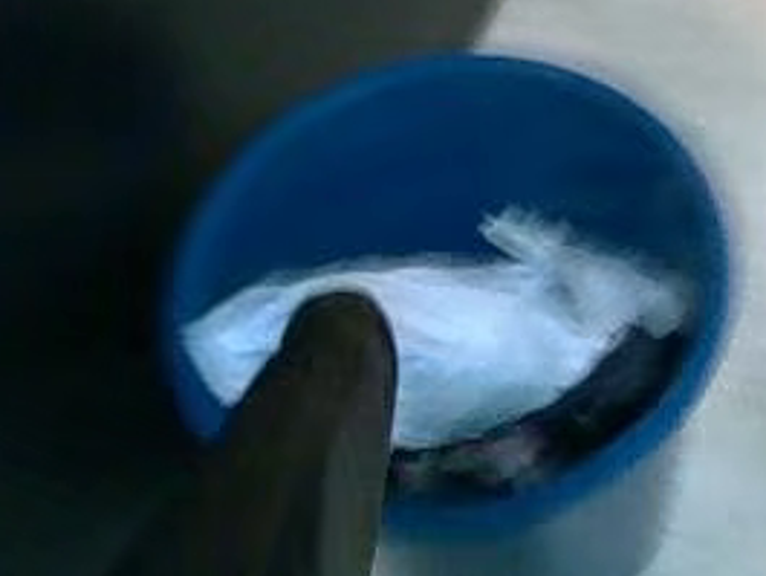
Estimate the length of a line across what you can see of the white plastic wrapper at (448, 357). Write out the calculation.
Actual size ≈ 9.6 cm
Opposite edges: (421, 260), (471, 435)
Size in pixels = √((471 − 421)² + (435 − 260)²) = 182 px
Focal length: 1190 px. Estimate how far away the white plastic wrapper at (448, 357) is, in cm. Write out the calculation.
Distance = focal length × actual size / size in pixels = 1190 × 9.6 / 182 = 62.8 cm
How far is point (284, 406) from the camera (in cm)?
8.4
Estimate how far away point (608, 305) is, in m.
0.661
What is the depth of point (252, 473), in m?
0.077
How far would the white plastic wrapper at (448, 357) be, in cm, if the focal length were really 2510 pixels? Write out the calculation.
Distance = focal length × actual size / size in pixels = 2510 × 9.6 / 182 = 132.4 cm
